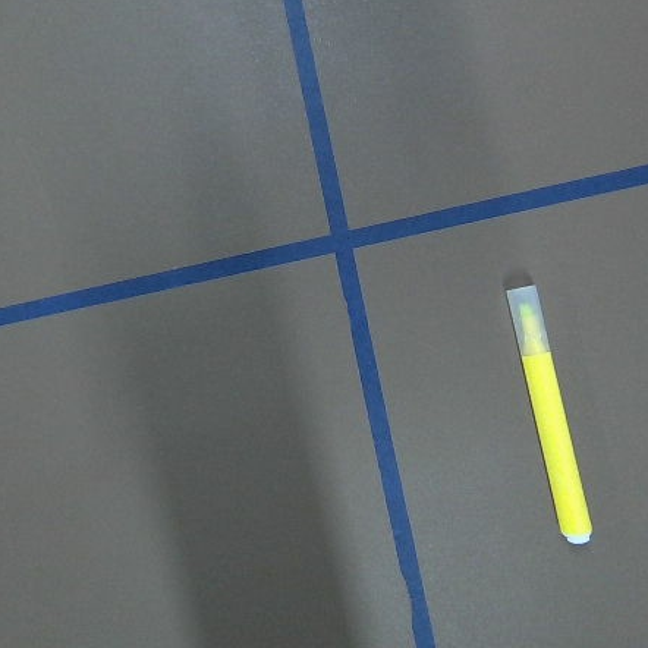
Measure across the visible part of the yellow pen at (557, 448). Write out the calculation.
Actual size ≈ 13.3 cm
Edges: (520, 288), (579, 542)
Size in the image = √((579 - 520)² + (542 - 288)²) = 261 px
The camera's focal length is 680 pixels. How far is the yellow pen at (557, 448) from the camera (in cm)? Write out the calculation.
Depth = focal length × actual size / size in the image = 680 × 13.3 / 261 = 34.7 cm
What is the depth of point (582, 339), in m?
0.357
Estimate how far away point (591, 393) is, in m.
0.356
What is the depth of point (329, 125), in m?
0.372
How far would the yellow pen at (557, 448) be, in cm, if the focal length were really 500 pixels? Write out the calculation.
Depth = focal length × actual size / size in the image = 500 × 13.3 / 261 = 25.5 cm
